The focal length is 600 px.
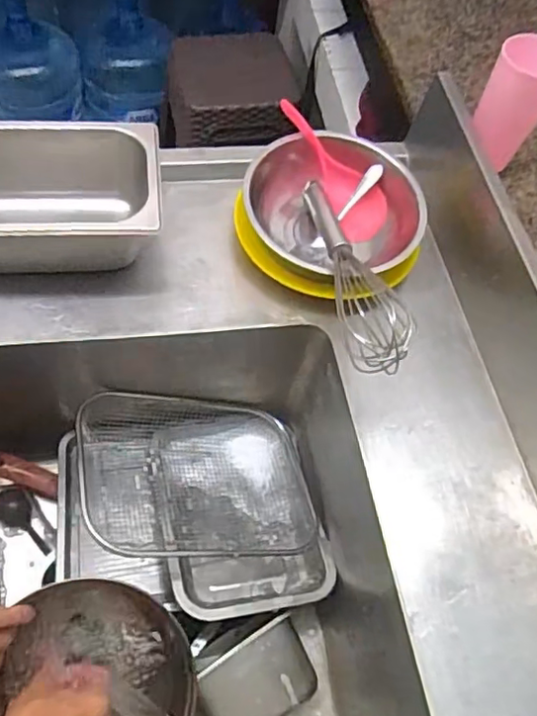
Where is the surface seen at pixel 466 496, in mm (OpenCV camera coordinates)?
(186, 131, 595)

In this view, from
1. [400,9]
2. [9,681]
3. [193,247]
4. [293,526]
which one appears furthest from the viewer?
[400,9]

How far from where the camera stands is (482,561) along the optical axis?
56.3 centimetres

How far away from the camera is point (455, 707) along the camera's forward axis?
0.503m

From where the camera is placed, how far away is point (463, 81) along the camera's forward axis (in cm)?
90.2

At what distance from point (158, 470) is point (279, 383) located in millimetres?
189

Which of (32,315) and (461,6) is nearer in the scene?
(32,315)

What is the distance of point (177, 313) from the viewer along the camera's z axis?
652mm

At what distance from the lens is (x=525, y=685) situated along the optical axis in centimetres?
51.9

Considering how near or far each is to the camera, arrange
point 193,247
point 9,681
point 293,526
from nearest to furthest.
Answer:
point 9,681
point 193,247
point 293,526

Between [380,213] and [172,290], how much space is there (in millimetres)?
269

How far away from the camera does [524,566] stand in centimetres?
56.7

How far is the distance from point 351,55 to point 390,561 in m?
1.026

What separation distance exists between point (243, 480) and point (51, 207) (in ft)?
1.402

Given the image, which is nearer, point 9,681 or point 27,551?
point 9,681

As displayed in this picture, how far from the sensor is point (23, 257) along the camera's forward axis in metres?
0.632

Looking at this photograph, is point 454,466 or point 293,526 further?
point 293,526

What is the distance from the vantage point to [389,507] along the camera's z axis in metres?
0.583

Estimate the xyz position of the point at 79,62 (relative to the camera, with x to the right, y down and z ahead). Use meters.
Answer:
(-0.524, -0.815, 1.595)

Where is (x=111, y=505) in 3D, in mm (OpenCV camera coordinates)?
(-203, 188, 759)

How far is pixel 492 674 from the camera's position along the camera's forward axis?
20.44 inches

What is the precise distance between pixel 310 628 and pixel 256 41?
1324 millimetres

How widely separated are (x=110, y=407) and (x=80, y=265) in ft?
0.655
